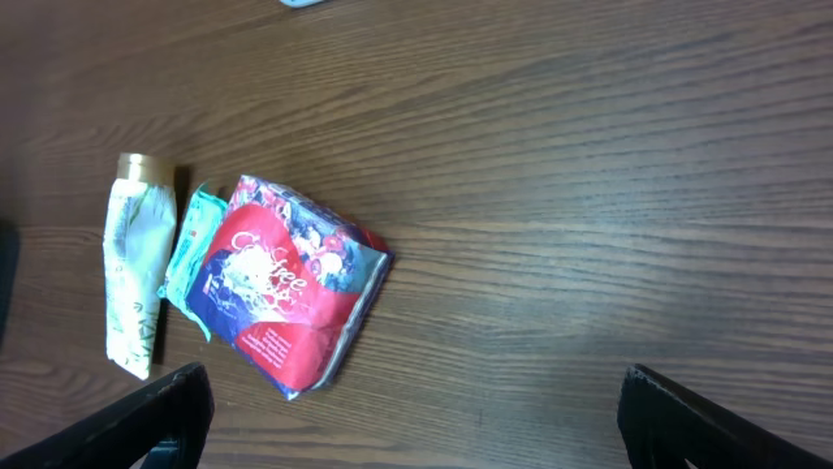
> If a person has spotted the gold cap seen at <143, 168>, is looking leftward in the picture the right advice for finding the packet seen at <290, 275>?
no
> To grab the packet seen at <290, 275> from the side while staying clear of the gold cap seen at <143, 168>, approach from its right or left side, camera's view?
right
